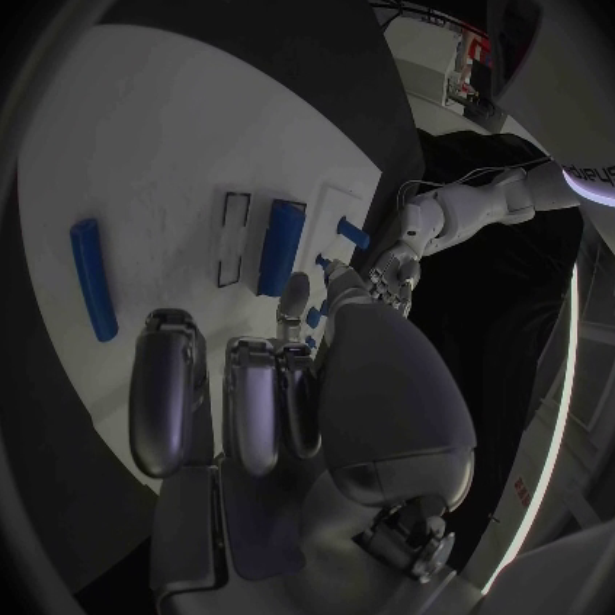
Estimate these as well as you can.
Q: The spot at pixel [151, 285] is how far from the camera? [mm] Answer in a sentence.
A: The distance between the lens and the spot at pixel [151, 285] is 100 mm.
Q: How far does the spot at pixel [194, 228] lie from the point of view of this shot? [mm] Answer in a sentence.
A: Looking through the camera, the spot at pixel [194, 228] is about 110 mm away.
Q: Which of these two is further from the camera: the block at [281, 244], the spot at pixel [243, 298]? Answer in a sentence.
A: Comparing the spot at pixel [243, 298] and the block at [281, 244], the more distant object is the spot at pixel [243, 298].
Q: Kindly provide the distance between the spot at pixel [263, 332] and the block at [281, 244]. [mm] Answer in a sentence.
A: From the spot at pixel [263, 332] to the block at [281, 244] it is 110 mm.
